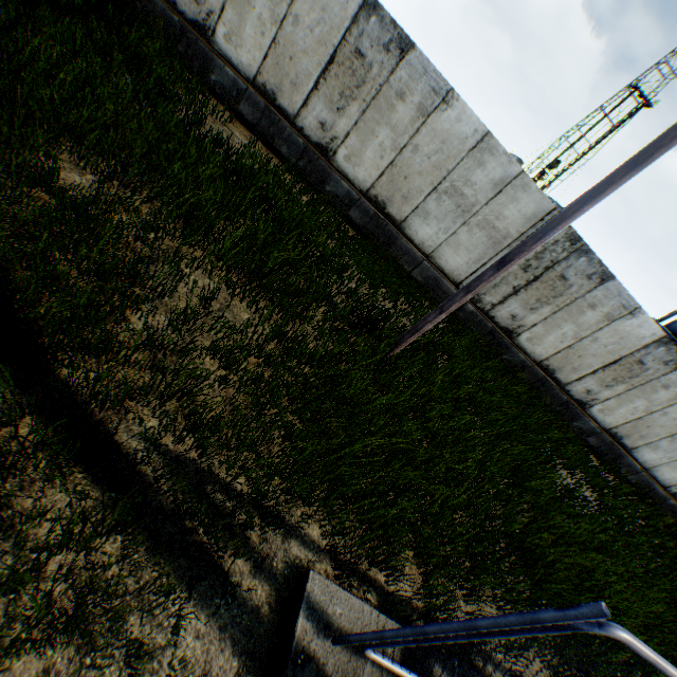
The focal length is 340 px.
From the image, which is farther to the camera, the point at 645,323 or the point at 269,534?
the point at 645,323

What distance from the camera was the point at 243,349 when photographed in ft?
12.9

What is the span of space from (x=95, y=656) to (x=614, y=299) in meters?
11.6

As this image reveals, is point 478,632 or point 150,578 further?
point 150,578

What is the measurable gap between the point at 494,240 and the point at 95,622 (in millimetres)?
9775

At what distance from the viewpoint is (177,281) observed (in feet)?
13.0

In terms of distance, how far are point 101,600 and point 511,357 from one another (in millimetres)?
10950

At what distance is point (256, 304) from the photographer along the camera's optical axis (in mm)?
4961

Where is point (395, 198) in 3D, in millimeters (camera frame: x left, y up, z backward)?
(-1475, 3652, -8820)

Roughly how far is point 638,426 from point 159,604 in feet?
45.8

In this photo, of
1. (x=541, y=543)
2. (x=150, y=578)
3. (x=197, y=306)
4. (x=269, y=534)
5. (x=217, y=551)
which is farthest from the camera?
(x=541, y=543)

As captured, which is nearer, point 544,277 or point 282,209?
point 282,209

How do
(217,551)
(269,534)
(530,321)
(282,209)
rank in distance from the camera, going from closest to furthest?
(217,551) < (269,534) < (282,209) < (530,321)

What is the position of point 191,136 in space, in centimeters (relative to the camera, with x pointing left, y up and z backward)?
(244, 336, -564)

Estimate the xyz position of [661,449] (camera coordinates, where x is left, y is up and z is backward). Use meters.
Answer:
(-10.74, -3.67, -11.25)

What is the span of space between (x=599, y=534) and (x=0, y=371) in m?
10.4

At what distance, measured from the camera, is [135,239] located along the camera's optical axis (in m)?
4.18

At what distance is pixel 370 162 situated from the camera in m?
8.48

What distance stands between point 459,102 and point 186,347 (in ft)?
25.7

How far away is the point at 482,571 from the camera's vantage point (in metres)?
4.64

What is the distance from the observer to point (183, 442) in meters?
3.18

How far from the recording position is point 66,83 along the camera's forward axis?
4.50 meters

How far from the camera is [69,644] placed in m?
2.01
